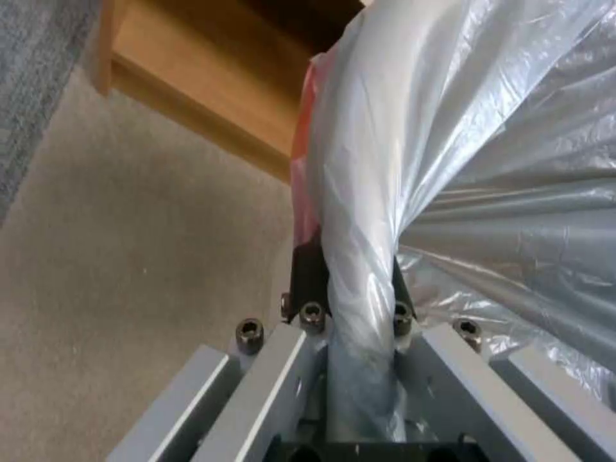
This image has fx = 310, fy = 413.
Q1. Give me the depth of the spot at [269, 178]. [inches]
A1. around 21.0 inches

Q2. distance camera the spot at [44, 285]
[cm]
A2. around 33.1 centimeters

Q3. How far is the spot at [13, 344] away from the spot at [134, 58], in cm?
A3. around 26.5 centimeters

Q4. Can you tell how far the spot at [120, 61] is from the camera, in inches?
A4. around 14.9 inches

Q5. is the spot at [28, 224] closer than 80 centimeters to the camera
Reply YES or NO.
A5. YES

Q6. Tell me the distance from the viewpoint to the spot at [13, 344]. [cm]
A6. around 30.6 centimeters

